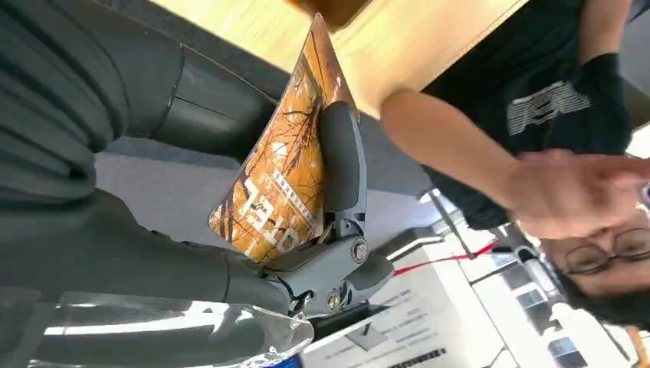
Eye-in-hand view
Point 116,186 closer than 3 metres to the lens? yes
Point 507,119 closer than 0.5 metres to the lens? no
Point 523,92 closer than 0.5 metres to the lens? no
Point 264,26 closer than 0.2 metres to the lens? no
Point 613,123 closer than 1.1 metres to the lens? yes
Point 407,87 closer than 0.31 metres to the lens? no
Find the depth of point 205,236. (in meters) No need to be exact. 2.81 metres
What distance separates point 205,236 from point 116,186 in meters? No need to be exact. 1.09 metres
